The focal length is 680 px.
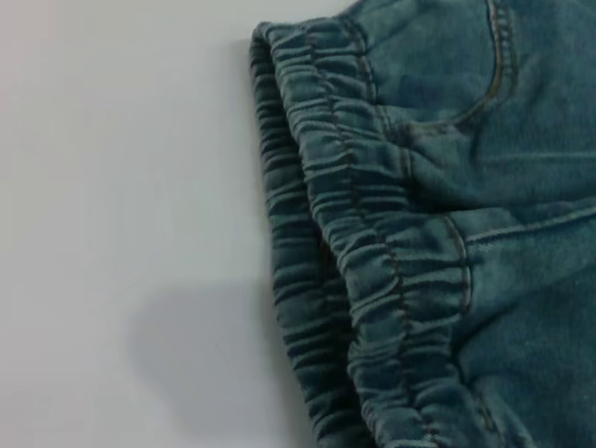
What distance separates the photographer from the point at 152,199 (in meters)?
0.244

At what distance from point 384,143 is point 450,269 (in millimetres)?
53

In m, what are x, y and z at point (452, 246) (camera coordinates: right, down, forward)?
(0.052, 0.008, 0.229)

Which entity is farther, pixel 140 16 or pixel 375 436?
pixel 140 16

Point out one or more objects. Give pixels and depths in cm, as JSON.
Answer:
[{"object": "waist", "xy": [361, 212], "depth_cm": 23.0}]

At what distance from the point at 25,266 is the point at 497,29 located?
210 mm

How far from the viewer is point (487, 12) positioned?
294mm

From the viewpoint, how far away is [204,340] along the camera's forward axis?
0.728 ft

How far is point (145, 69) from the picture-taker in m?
0.272

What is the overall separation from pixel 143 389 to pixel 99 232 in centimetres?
5.8

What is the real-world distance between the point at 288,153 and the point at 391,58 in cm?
5.9

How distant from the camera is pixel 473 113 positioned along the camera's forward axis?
0.269 metres

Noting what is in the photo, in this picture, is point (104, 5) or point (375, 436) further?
point (104, 5)

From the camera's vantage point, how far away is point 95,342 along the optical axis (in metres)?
0.217

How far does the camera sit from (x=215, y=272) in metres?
0.234

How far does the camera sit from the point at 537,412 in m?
0.221

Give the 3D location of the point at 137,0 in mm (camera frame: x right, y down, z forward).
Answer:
(-67, -94, 290)
